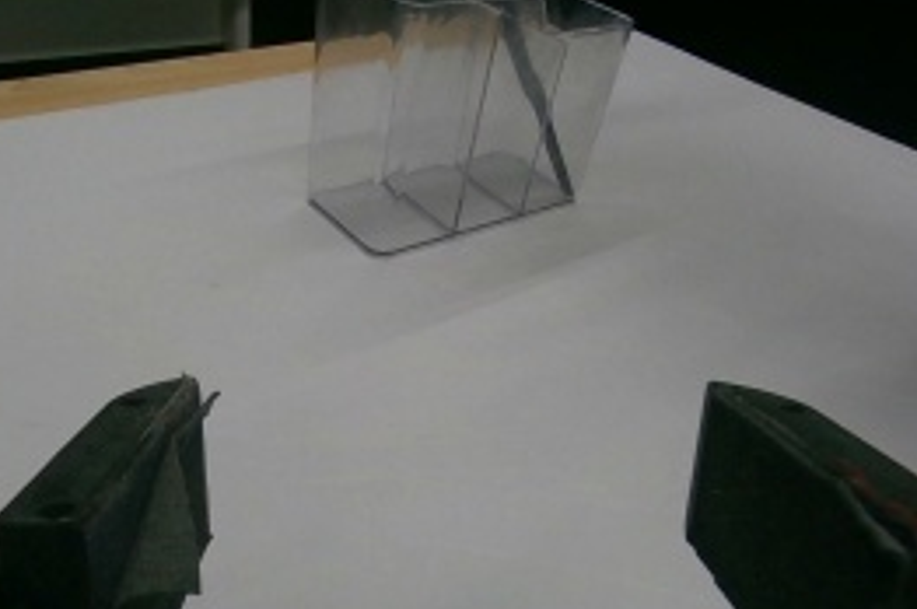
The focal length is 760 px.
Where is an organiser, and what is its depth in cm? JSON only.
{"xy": [470, 61], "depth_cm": 28.1}
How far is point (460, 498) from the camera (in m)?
0.23
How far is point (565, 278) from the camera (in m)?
0.33
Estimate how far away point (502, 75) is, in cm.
29.4
